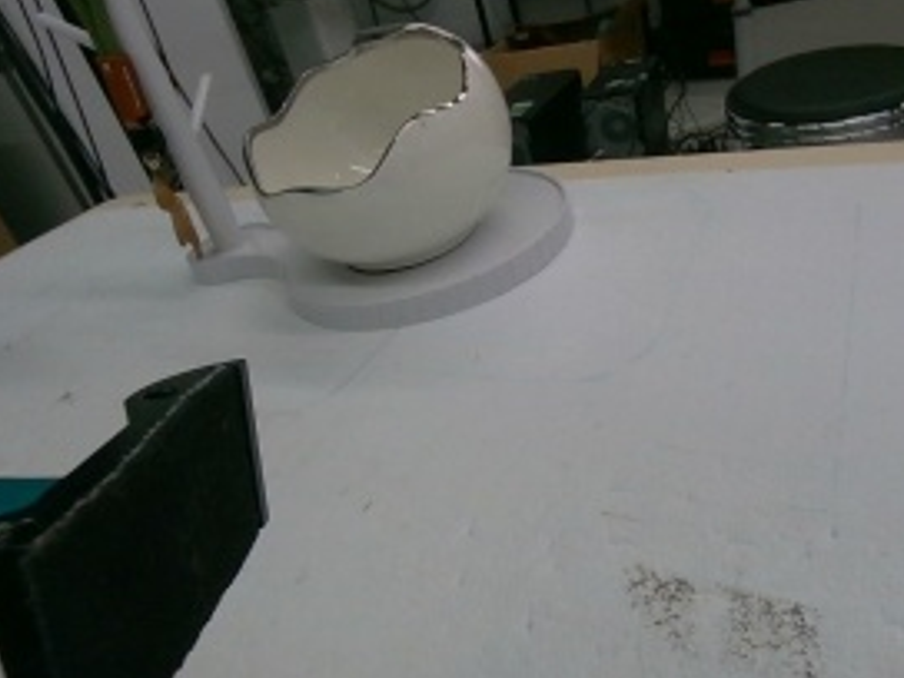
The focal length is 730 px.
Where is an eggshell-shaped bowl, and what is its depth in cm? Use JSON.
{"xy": [377, 207], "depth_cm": 32.6}
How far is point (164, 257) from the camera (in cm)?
52.0
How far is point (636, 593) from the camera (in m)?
0.198
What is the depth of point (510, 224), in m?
0.383
